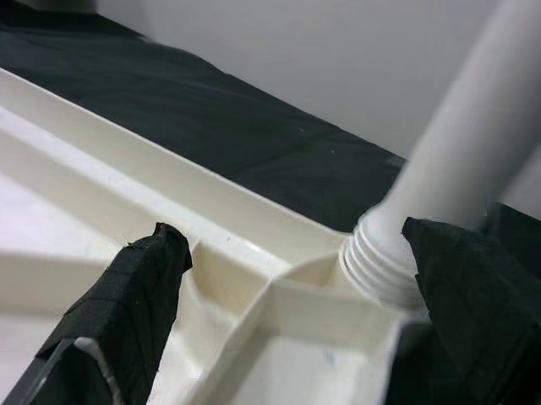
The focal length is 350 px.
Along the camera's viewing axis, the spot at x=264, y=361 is 15.7 cm out.
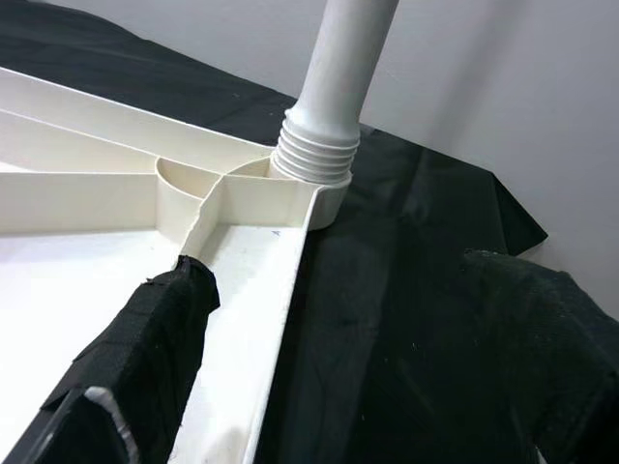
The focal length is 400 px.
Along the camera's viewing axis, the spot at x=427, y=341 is 24.0 cm out.
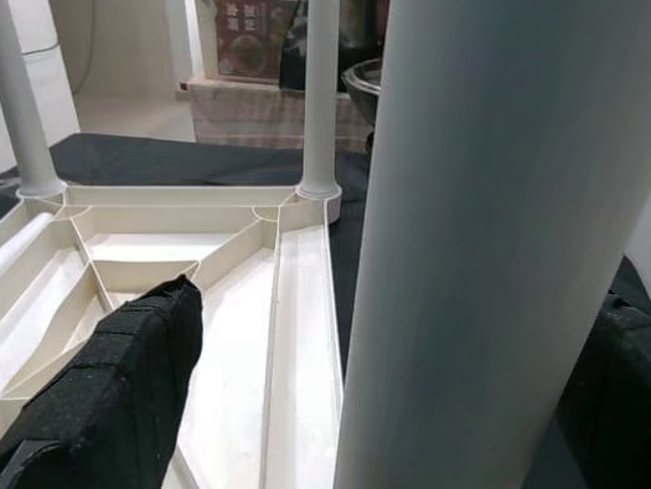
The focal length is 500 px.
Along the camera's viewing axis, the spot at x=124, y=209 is 53.7 cm out.
